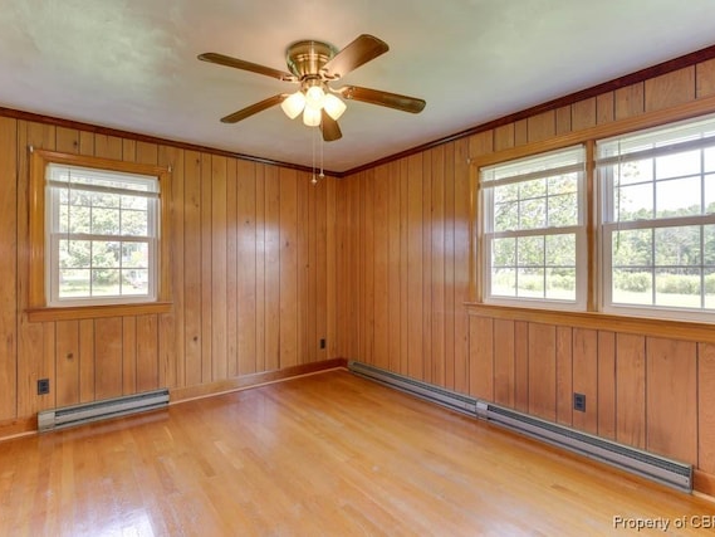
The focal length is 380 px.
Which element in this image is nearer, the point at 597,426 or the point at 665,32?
the point at 665,32

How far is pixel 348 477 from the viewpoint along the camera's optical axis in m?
2.36

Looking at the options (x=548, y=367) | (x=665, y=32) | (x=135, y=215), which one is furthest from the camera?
(x=135, y=215)

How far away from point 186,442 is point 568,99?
3753 millimetres

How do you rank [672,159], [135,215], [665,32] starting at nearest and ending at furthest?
[665,32] < [672,159] < [135,215]

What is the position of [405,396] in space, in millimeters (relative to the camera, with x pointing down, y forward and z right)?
(1304, 3854, 482)

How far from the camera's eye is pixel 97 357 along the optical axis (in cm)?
320

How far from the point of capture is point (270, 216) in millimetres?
4310

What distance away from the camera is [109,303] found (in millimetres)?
3257

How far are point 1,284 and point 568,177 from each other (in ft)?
14.3

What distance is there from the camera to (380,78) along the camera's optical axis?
2460mm

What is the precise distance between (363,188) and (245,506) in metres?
3.48

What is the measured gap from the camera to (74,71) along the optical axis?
2274mm

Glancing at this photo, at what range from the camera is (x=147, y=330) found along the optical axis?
11.4 ft

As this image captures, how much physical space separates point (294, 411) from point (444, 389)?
142 centimetres

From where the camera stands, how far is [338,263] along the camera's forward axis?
4.93m

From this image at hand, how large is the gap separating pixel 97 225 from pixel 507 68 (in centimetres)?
342

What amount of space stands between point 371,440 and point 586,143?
2.65 meters

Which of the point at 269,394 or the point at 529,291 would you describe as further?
the point at 269,394

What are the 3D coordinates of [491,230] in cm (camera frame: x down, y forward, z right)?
(-33, 334, 117)

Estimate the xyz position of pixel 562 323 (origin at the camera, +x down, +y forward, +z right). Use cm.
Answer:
(41, 282, 150)

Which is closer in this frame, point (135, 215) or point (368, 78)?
point (368, 78)

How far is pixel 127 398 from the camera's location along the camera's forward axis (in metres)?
3.30
